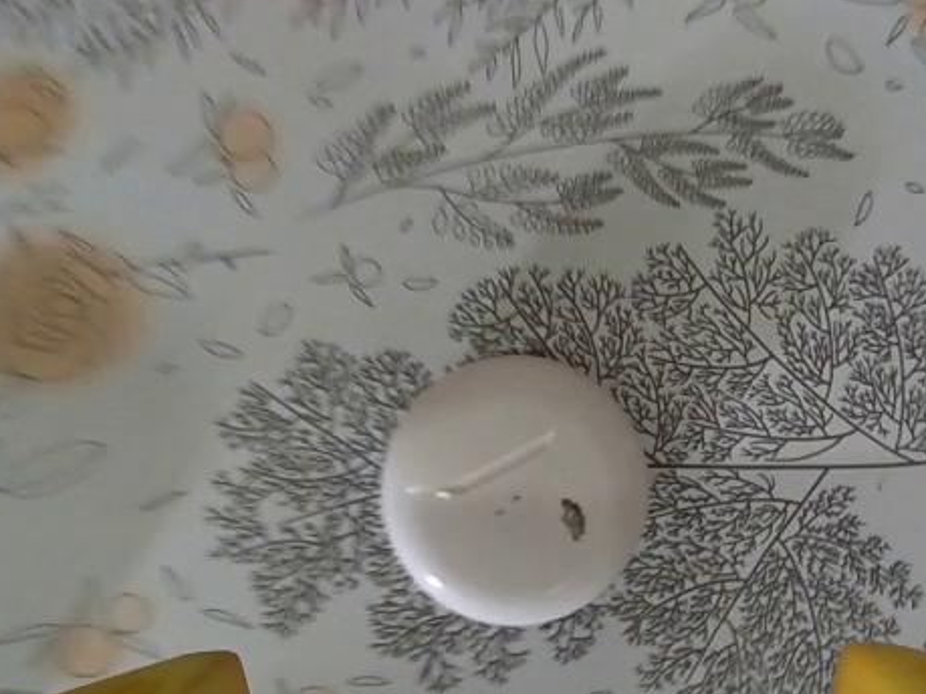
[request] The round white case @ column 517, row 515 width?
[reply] 4.8 centimeters
